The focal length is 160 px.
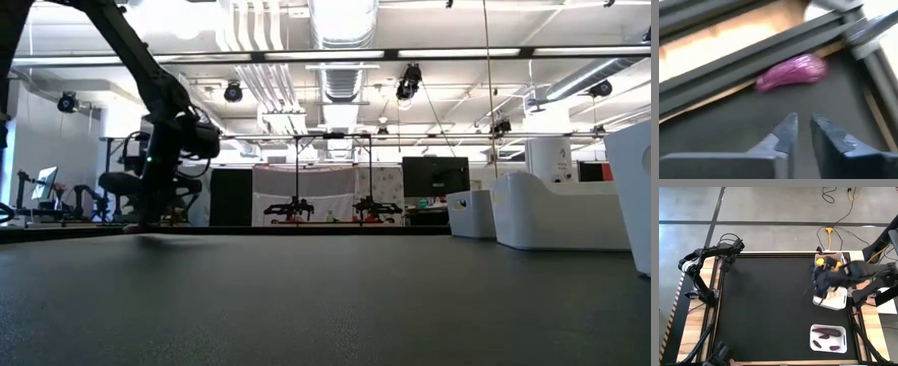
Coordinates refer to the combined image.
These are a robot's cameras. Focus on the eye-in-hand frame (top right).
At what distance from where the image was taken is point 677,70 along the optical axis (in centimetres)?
13.4

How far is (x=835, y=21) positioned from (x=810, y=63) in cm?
4.1

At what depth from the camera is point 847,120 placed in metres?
0.133

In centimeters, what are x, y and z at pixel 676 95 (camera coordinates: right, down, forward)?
(-7.0, 0.4, 11.6)

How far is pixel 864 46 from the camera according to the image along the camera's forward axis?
11.7 centimetres

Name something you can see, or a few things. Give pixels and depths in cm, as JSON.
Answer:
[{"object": "raised rail", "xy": [728, 64], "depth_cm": 11.6}, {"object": "purple eggplant", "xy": [793, 72], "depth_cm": 11.9}]

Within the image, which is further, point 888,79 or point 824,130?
point 888,79

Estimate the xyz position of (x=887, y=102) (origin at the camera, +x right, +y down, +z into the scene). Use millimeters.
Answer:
(85, 10, 121)

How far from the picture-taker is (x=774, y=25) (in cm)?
14.0

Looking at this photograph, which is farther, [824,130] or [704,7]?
[704,7]

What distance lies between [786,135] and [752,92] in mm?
66

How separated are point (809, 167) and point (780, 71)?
0.264 ft

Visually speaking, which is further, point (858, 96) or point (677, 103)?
point (858, 96)

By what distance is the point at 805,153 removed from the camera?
5.08 inches

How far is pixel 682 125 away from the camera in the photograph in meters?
0.129

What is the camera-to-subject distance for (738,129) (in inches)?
5.11

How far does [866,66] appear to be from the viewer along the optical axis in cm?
12.5

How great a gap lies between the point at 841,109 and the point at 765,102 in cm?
6.4
